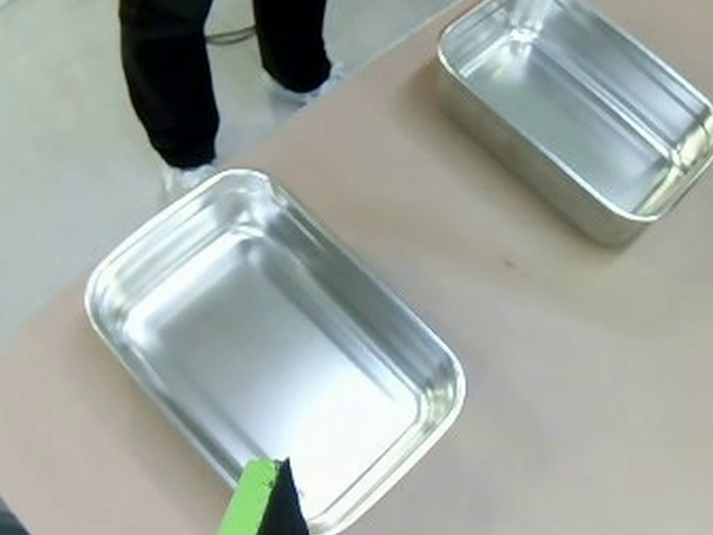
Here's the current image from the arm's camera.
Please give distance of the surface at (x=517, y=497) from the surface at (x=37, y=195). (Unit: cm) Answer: 128.7 cm
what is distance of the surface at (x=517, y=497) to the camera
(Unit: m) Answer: 0.416 m
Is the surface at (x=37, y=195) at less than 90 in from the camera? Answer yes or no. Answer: yes
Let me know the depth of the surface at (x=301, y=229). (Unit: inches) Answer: 16.5 in
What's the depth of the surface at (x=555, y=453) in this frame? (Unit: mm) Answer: 428 mm
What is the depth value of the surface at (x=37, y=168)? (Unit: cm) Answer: 146.5 cm
